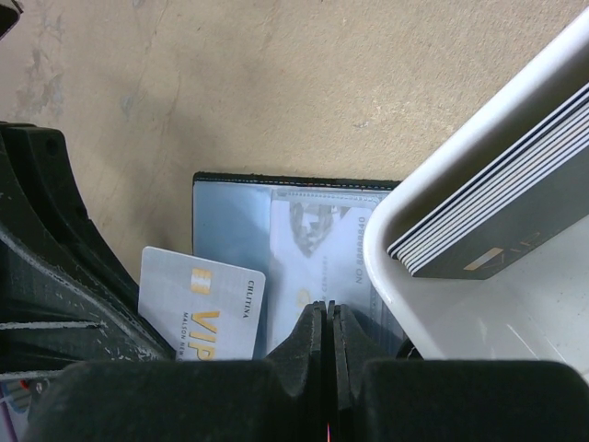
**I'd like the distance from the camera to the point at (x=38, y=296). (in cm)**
Somewhere near 18 cm.

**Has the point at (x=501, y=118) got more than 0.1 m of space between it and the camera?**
no

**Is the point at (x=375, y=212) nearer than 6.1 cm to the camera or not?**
no

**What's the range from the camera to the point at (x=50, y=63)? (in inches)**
I'd estimate 14 in.

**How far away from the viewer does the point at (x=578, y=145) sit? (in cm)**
7 cm, roughly.

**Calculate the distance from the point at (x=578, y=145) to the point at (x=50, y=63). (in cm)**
Around 41 cm, point to point.

